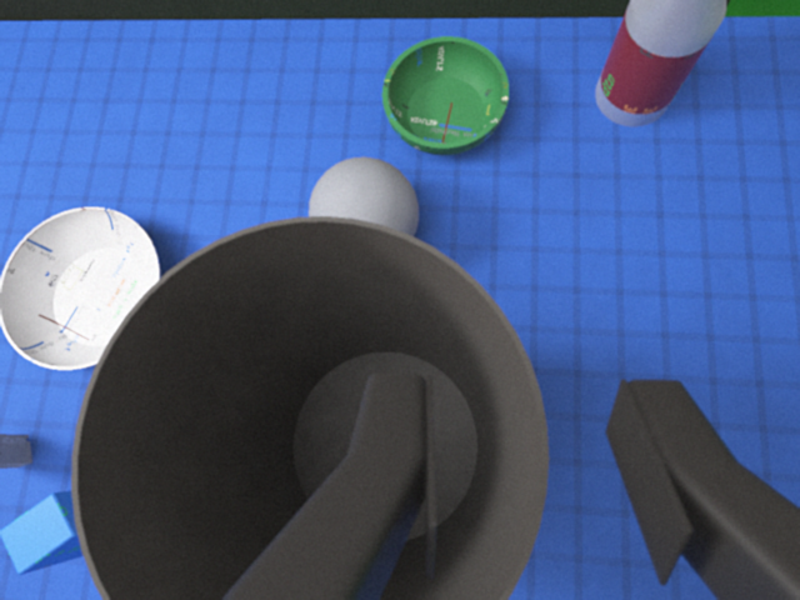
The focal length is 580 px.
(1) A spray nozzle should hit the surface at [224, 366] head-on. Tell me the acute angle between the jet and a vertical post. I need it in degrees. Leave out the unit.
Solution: 87
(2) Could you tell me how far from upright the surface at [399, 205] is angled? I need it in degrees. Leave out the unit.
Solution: 42
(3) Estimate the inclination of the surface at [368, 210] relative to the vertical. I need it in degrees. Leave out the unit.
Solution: 66
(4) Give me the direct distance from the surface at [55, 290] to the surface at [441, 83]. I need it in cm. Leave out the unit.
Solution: 30
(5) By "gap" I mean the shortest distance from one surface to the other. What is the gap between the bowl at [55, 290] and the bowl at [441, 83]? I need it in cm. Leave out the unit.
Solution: 17
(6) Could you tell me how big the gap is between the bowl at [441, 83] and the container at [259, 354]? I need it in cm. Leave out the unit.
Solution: 13
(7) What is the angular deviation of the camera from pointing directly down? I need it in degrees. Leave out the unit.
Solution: 15
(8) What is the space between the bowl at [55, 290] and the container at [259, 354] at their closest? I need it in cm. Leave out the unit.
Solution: 10
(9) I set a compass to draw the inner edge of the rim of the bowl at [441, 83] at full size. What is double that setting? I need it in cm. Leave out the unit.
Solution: 7
